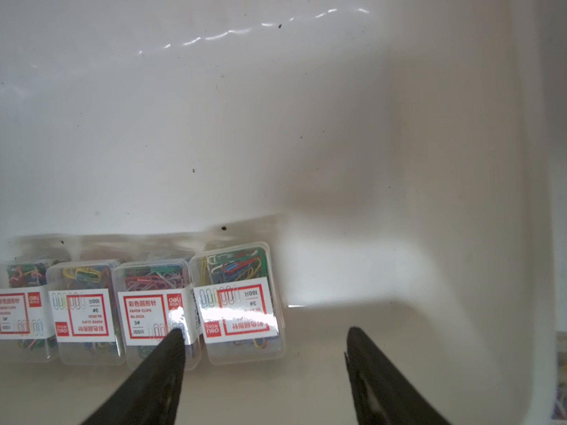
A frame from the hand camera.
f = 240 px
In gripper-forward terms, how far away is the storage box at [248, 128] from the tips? 108 millimeters
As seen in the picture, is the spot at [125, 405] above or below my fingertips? below
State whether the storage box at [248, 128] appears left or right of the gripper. left
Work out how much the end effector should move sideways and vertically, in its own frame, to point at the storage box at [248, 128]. left: 12 millimeters; up: 60 millimeters
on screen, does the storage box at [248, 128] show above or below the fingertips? above
